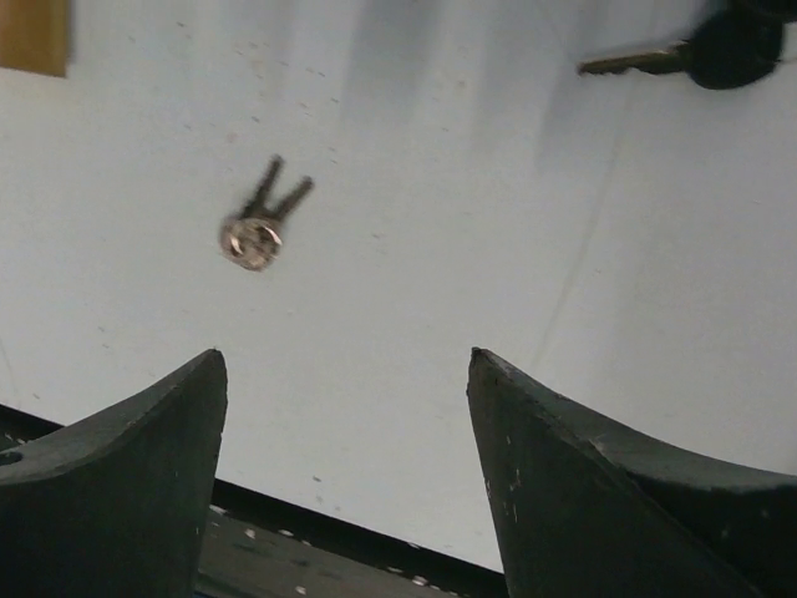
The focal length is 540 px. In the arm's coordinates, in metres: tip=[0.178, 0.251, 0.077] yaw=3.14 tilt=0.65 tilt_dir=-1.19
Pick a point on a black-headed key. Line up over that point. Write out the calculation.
Black-headed key: pixel (732, 47)
Where the gripper would land: (394, 299)
Gap right in the picture ≈ 0.099 m
Gap up in the picture ≈ 0.085 m
Picture right, in the arm's axes = (cos(yaw), sin(yaw)) = (cos(3.14), sin(3.14)) = (-1.000, 0.002)
Picture up, in the arm's axes = (-sin(yaw), cos(yaw)) = (-0.002, -1.000)
Move = gap right × picture right + gap up × picture up = 0.099 × (-1.000, 0.002) + 0.085 × (-0.002, -1.000) = (-0.099, -0.085) m
New position = tip + move = (0.178, 0.251) + (-0.099, -0.085) = (0.079, 0.166) m
Length of the move = √((-0.099)² + (-0.085)²) = 0.130 m
Lined up already (within 0.02 m)? 0.130 ≥ 0.02, so no
